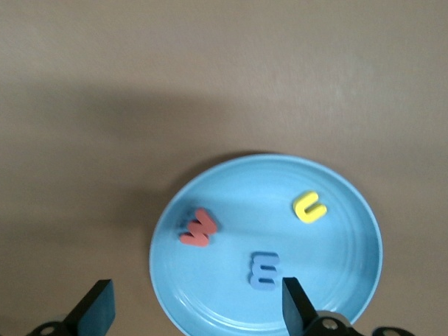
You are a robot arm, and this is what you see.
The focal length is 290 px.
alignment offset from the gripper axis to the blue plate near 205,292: 0.0cm right / 6.2cm down
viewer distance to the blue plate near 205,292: 27.0cm
